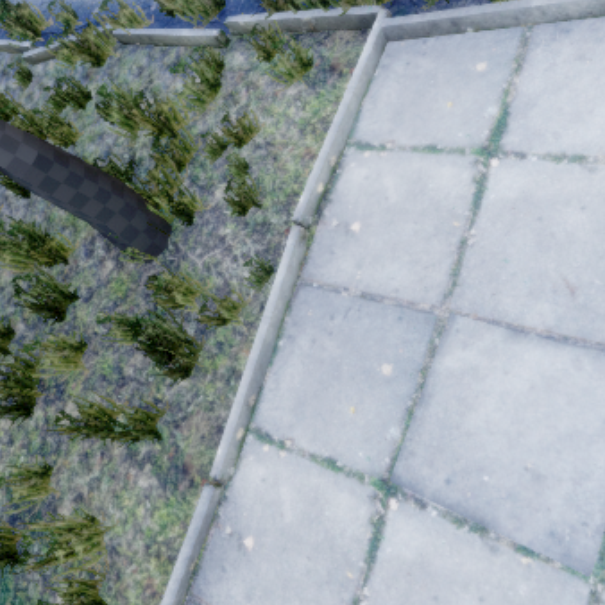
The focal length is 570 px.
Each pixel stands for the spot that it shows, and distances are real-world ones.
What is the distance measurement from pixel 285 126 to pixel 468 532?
2.96 meters

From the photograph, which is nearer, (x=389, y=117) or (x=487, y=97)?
(x=487, y=97)

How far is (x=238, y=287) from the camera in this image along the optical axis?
3.98 m

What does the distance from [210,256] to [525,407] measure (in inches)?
94.2

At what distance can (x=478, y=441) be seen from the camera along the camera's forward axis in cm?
289

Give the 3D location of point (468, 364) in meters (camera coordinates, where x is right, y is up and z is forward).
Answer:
(0.87, -0.32, 3.04)

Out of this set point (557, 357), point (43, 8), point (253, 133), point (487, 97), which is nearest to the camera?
point (557, 357)

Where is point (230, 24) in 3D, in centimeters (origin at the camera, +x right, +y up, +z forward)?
(-61, 235, 471)

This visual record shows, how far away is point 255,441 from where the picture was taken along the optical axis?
356 centimetres

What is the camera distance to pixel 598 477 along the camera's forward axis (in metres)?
2.60

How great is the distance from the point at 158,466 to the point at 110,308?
138 cm

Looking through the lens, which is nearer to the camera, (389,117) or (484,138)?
(484,138)

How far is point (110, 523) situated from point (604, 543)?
117 inches

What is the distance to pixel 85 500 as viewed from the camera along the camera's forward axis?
13.4 ft

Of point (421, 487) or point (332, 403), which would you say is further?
point (332, 403)

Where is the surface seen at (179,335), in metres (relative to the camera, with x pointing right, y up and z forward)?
(-0.83, -0.21, 3.89)

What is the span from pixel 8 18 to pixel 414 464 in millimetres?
6356

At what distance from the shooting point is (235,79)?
466 cm

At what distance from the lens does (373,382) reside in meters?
3.30

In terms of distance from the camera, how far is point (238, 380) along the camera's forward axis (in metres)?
3.75

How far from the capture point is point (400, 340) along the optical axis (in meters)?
3.29

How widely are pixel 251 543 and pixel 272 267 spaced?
5.55 ft

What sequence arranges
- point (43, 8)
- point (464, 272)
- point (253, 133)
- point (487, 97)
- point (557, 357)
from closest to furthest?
point (557, 357)
point (464, 272)
point (487, 97)
point (253, 133)
point (43, 8)
